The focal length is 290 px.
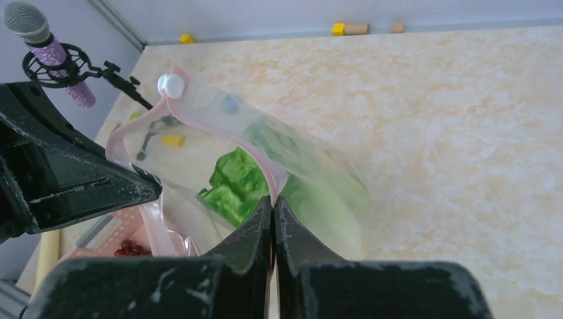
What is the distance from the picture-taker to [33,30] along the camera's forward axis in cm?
42.1

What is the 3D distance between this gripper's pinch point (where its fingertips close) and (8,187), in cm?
17.4

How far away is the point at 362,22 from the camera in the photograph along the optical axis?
24.67 inches

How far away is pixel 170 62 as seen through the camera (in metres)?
0.799

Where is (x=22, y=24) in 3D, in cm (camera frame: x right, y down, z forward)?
(-37.7, -19.9, 41.3)

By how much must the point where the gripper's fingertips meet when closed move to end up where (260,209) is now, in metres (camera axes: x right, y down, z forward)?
(-0.005, -0.001, -0.030)

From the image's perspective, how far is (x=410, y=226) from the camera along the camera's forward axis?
17.03 inches

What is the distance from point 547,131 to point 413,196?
0.216 meters

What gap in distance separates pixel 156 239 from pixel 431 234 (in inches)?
14.93

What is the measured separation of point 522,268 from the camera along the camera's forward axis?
369 millimetres

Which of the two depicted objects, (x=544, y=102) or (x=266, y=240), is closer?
(x=266, y=240)

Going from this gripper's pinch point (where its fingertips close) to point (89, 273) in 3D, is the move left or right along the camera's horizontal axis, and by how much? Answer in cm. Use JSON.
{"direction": "left", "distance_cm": 1.8}

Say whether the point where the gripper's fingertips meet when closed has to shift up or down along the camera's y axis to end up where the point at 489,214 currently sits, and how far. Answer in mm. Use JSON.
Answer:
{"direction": "down", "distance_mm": 55}

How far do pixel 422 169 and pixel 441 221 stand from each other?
0.085 meters

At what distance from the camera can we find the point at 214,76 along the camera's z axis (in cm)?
71.6

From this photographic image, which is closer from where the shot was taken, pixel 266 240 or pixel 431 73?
pixel 266 240

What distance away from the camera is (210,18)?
29.26 inches

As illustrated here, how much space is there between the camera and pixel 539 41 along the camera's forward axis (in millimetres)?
487

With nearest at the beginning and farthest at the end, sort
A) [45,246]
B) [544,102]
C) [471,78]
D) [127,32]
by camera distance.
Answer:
[544,102]
[471,78]
[45,246]
[127,32]

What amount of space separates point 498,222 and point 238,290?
1.558 ft

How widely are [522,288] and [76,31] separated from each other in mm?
1061

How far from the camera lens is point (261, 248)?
8.4 centimetres

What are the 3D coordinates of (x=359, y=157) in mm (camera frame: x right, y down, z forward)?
(137, -8, 505)

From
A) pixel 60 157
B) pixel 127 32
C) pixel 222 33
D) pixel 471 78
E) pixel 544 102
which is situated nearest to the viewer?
pixel 60 157

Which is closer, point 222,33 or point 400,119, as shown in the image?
point 400,119

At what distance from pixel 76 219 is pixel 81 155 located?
0.153ft

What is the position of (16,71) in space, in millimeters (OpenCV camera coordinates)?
(-605, -205, 647)
